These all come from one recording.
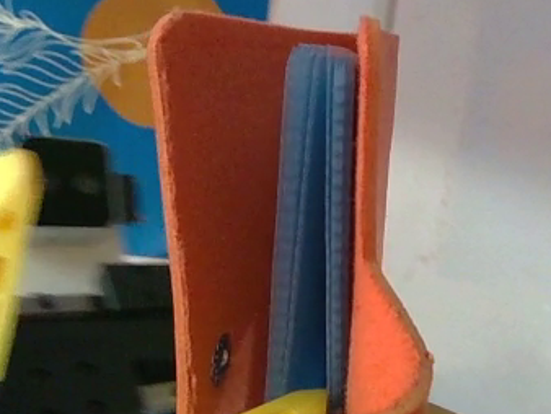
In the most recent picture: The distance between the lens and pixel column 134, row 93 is 0.700 m.
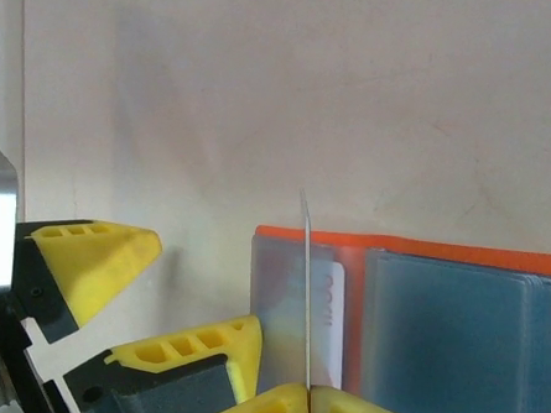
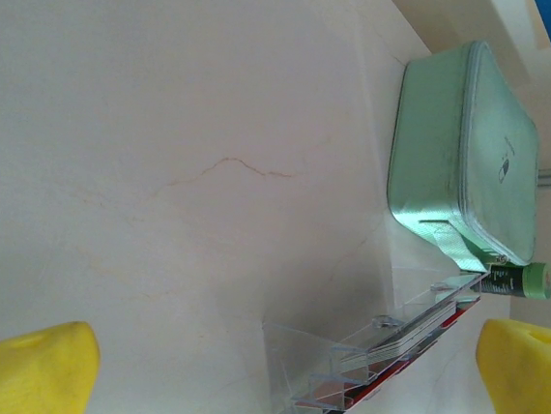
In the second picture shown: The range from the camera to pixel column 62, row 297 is 0.254 m.
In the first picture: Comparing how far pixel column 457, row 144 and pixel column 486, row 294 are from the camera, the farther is pixel column 457, row 144.
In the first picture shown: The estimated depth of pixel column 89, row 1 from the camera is 0.674 m.
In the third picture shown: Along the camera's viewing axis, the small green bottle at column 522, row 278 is 0.509 m out.
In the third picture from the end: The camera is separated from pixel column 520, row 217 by 0.388 m.
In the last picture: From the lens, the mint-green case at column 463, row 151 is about 0.382 m away.
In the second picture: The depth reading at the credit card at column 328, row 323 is 0.182 m.
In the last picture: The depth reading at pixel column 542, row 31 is 0.481 m.
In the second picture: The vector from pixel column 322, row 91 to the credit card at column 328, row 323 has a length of 0.090 m.
